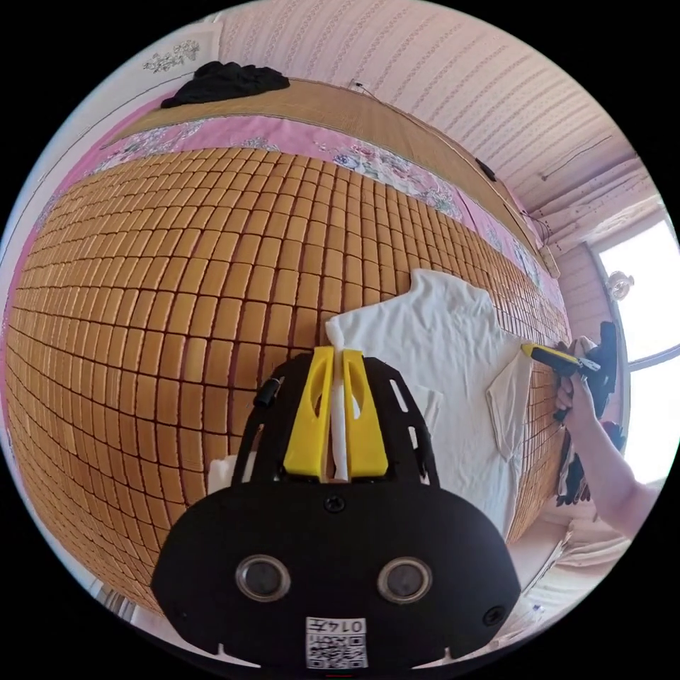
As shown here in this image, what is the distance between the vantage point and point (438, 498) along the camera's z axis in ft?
0.148

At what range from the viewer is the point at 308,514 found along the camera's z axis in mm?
43

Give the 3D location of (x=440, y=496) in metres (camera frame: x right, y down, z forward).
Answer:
(0.029, 0.045, 0.046)

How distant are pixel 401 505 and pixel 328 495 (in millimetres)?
21

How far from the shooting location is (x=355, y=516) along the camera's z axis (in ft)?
0.140

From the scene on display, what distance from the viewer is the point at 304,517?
0.137ft

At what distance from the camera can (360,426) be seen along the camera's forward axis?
0.074 metres

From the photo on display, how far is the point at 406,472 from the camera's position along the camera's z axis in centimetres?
5.8

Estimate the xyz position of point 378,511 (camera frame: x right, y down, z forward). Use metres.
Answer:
(0.010, 0.045, 0.043)

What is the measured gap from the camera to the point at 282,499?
4.6cm

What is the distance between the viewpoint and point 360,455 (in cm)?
6.4

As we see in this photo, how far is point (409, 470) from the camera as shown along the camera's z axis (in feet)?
0.191

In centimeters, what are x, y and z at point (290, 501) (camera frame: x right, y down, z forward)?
(-1.5, 4.4, 4.5)
